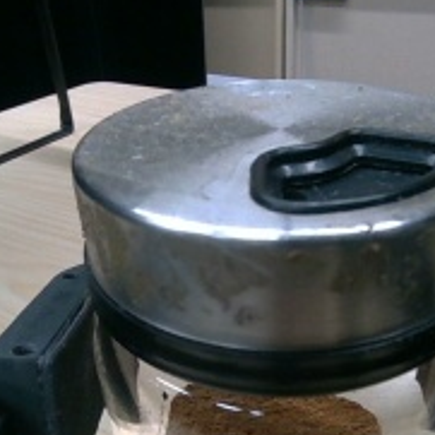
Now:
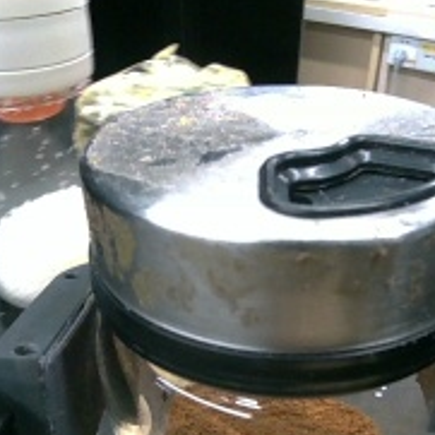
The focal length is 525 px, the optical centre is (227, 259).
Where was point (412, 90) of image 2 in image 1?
[319, 20]
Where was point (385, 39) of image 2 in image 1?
out of view
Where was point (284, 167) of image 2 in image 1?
on the gripper
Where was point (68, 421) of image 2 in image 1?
on the gripper
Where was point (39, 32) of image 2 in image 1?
out of view
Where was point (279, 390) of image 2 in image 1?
on the gripper
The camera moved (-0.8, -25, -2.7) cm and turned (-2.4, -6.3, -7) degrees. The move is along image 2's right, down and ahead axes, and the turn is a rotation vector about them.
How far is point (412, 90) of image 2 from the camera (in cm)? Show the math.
In image 1: (319, 20)
Lens distortion: small
With the camera's turn undone = (319, 20) rotated by (2.4, 6.3, 7) degrees = (414, 3)
Parallax in y = 3 − 90 = -87 px
Pixels from centre = 3 − 259 = -256 px
Depth = (focal length × move down − pixels from centre × move ahead) ÷ parallax = (525 × (-25) − (-256) × (-2.7)) ÷ (-87) = (-13125 − 691.2) ÷ (-87) = -13816.2 ÷ (-87) = 158.8 cm
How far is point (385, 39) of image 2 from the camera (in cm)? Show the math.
In image 1: out of view, so can't triangulate
Depth by eye ≈ 153.4 cm
